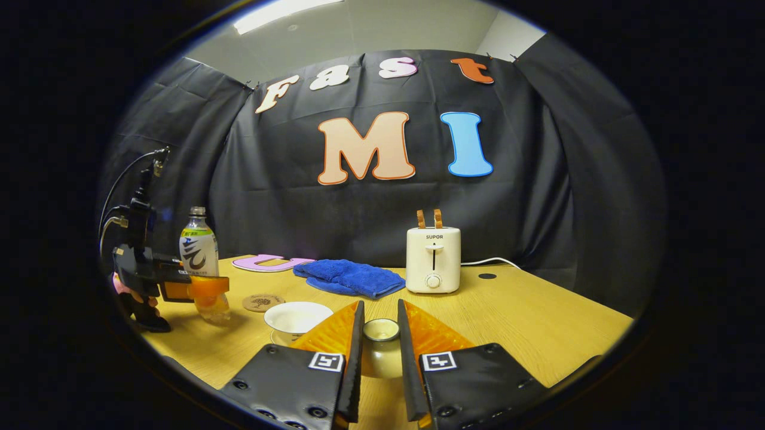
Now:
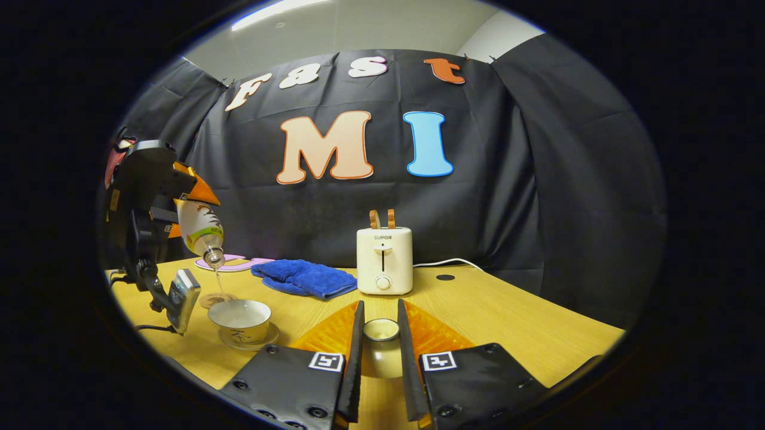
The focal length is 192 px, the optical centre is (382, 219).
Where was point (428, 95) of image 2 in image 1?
[461, 96]
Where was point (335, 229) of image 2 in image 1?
[378, 229]
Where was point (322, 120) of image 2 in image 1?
[360, 121]
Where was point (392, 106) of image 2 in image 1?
[428, 107]
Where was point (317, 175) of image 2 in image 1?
[359, 176]
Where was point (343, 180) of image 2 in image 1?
[385, 180]
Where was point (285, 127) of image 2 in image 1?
[323, 128]
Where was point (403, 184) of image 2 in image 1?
[444, 184]
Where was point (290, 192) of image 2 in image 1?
[332, 192]
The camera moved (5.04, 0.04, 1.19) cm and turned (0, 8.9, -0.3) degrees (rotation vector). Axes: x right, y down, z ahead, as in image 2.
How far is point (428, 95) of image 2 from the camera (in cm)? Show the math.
Match in image 1: (461, 96)
Lens distortion: too large to triangulate
Depth ≈ 66.8 cm
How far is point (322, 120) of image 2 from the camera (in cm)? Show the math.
Match in image 1: (360, 121)
Lens distortion: too large to triangulate
Depth ≈ 68.9 cm
